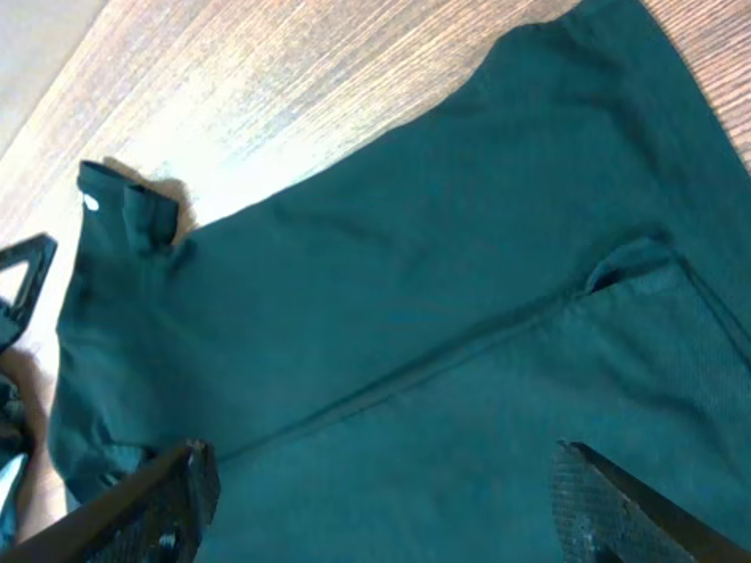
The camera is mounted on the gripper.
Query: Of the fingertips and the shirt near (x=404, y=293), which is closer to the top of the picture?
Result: The shirt near (x=404, y=293)
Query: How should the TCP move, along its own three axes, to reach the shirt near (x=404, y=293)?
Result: Right 0.011 m, down 0.066 m and forward 0.202 m
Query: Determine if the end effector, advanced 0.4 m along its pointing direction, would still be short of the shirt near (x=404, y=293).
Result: No
